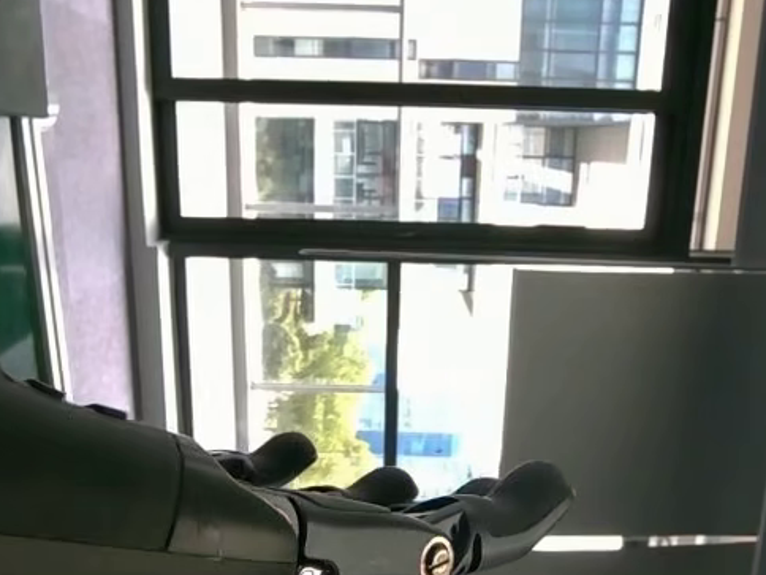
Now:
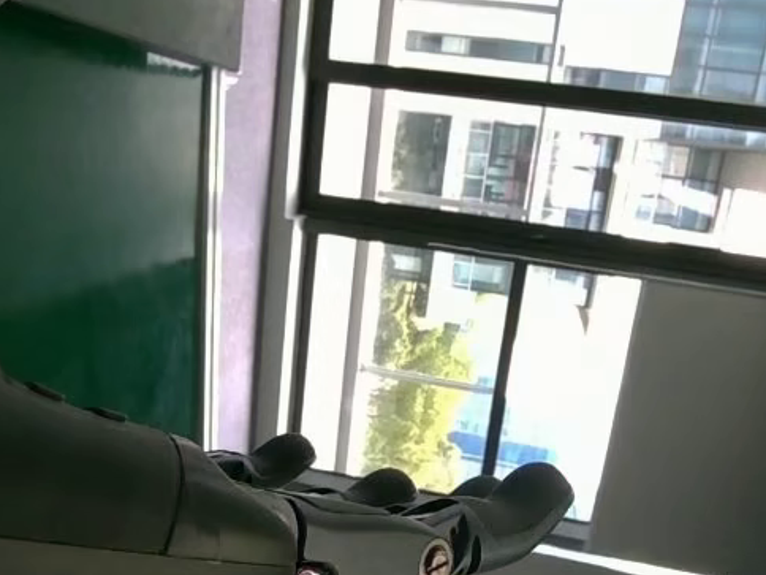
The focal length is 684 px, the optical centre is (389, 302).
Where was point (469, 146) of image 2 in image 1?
[335, 146]
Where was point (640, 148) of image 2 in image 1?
[499, 132]
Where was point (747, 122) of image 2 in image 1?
[589, 104]
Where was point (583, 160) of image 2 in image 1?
[447, 149]
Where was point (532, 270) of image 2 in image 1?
[407, 265]
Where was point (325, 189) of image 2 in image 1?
[186, 211]
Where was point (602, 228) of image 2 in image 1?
[473, 215]
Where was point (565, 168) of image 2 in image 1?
[432, 159]
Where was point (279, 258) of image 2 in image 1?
[146, 288]
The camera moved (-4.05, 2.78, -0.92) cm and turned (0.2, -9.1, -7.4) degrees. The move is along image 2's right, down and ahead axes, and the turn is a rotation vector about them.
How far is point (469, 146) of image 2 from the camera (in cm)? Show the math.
Same point in image 1: (335, 146)
Lens distortion: small
Without the rotation = (335, 146) rotated by (-0.2, 9.1, 7.4) degrees = (464, 149)
Disparity in x = 464 - 469 = -5 px, too small to triangulate
Depth ≈ 250.8 cm
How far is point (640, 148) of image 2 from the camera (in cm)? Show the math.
Same point in image 1: (499, 132)
Lens distortion: small
Without the rotation = (499, 132) rotated by (-0.2, 9.1, 7.4) degrees = (636, 151)
Disparity in x = 636 - 640 = -4 px, too small to triangulate
Depth ≈ 239.3 cm
